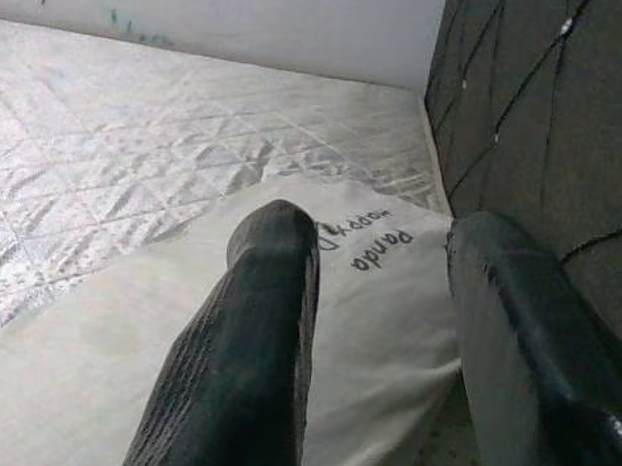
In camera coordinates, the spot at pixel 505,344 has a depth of 0.069 metres.
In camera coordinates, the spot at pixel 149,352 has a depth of 0.368 metres.
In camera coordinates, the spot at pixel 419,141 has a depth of 1.116 metres.
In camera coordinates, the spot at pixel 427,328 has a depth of 0.456 metres.
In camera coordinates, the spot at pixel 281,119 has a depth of 1.129 metres.
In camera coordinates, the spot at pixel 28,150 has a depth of 0.893 metres.
